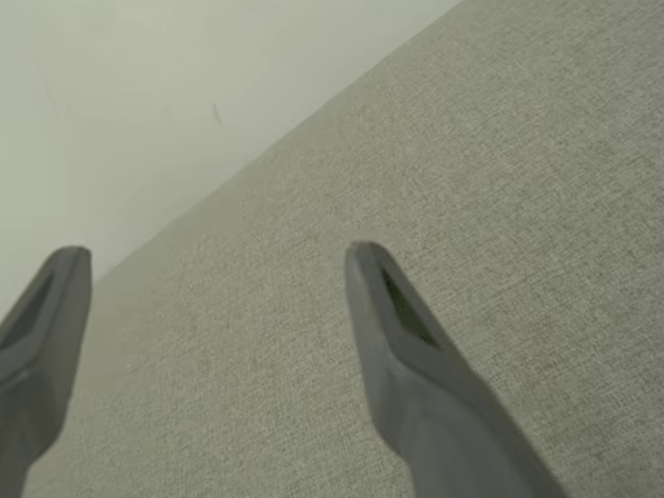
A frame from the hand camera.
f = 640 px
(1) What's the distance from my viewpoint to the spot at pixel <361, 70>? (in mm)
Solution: ~592 mm
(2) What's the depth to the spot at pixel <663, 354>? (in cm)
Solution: ~18.8 cm
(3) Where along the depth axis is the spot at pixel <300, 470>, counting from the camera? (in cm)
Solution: ~23.4 cm
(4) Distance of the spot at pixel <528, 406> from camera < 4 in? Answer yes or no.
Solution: no
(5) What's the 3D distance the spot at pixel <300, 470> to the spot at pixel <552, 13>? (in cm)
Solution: ~25.2 cm
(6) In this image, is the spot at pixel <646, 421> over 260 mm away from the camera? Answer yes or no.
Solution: no
